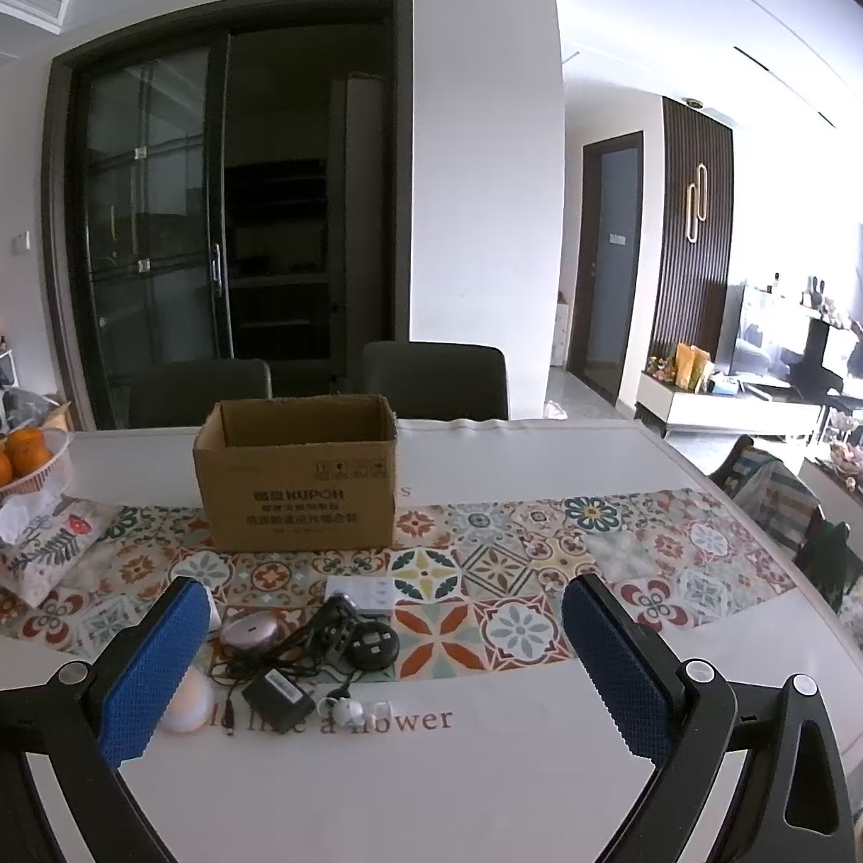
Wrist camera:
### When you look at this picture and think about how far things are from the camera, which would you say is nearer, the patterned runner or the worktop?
The worktop.

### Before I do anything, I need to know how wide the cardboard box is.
9.1 inches.

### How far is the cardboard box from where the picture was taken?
18.8 inches.

